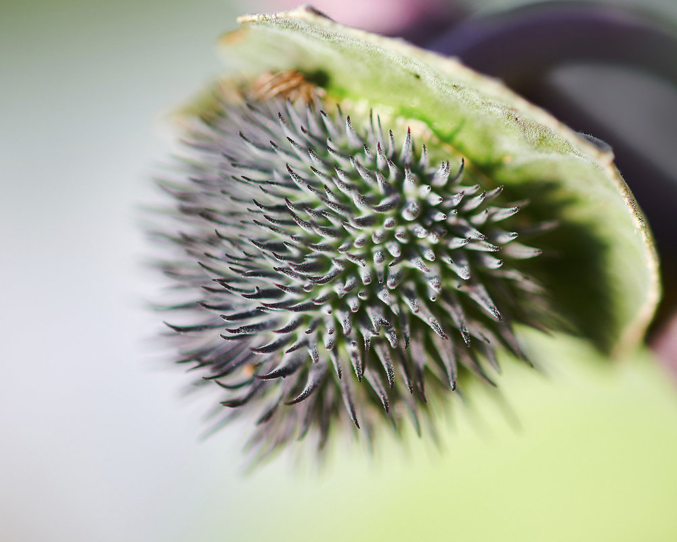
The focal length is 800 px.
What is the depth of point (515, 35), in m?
0.05
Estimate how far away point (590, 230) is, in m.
0.04
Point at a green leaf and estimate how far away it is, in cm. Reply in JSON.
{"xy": [495, 149], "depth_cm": 4.2}
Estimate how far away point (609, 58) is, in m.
0.05
